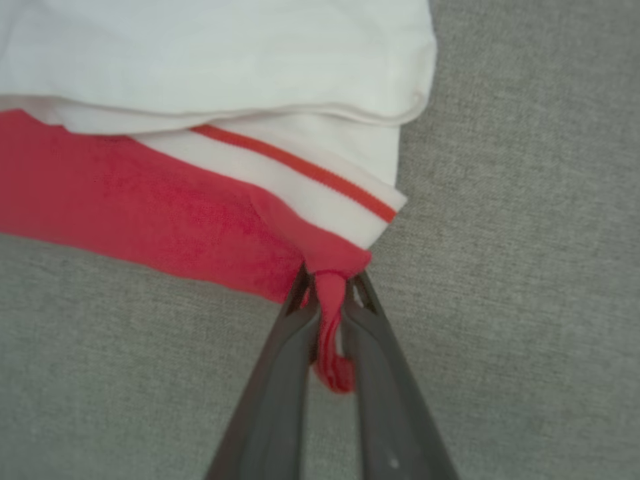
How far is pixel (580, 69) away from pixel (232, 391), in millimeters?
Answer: 164 mm.
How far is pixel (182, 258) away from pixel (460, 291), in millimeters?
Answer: 94 mm.
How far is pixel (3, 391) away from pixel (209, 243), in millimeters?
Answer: 107 mm.
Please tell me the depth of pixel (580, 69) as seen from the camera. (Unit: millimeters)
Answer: 109 mm.
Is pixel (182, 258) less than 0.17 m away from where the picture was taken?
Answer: Yes.
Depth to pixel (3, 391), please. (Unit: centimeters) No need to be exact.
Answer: 12 cm.
